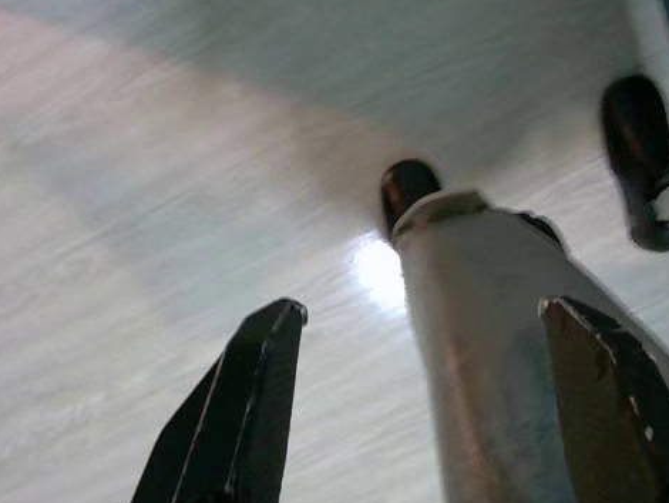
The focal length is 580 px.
**Question:** Measure how far the spot at <34, 339> and the pale wood floor located at <98, 204> are from each other.
**Answer:** Best guess: 0.177 metres.

**Question:** Please tell me the depth of the pale wood floor located at <98, 204> as seen from the camera.
**Answer:** Somewhere near 0.636 metres.

**Question:** At what distance from the camera does the spot at <330, 49> appear?
**Answer:** I'd say 0.584 metres.

**Question:** distance camera the spot at <34, 339>
**Answer:** About 0.678 metres.

**Question:** Need depth of the spot at <74, 127> from the camera.
**Answer:** It's about 0.617 metres away.

**Question:** i need the depth for the spot at <144, 291>
**Answer:** Roughly 0.654 metres from the viewpoint.

